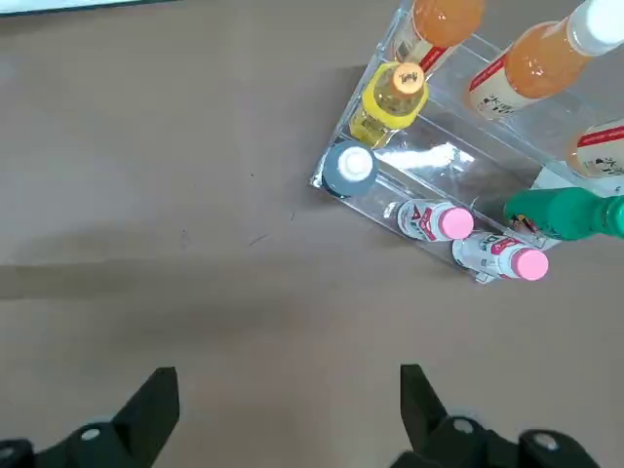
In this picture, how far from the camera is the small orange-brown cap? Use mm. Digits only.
338
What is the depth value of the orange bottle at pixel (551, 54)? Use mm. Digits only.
303
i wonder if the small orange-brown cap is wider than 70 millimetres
No
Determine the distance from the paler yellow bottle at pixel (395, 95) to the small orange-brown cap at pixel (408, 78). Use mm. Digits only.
18
